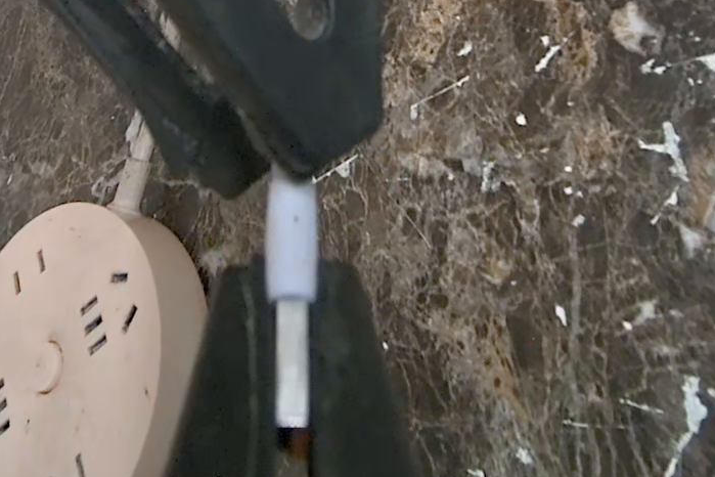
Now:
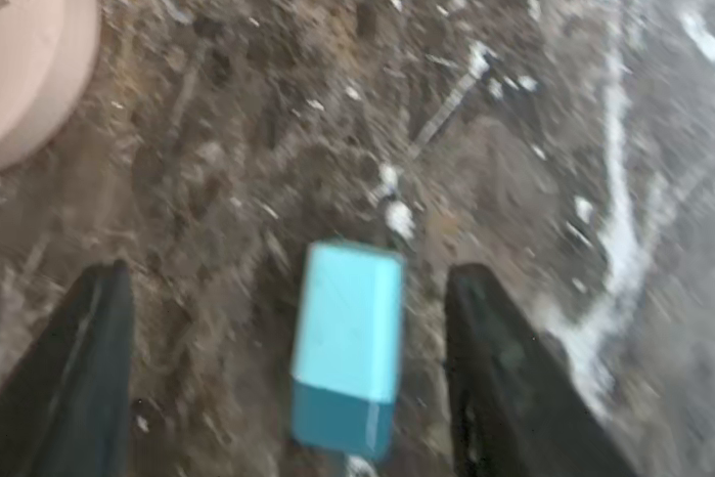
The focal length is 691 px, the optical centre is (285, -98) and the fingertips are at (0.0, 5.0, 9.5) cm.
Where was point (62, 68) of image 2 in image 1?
[158, 430]
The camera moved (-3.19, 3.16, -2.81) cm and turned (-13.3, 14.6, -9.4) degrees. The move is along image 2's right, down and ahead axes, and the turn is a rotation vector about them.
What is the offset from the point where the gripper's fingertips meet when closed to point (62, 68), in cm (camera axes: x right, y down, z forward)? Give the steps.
In image 1: (158, 430)
Lens distortion: small, but non-square pixels can throw off triangulation
Depth by eye ~ 25.3 cm
Right of the camera ~ -8.1 cm
Down from the camera ~ 5.7 cm
Offset = (right, down, depth) - fingertips = (-8.1, 5.7, 25.3) - (0.0, 5.0, 9.5) = (-8.1, 0.7, 15.8) cm
Between the fingers? no
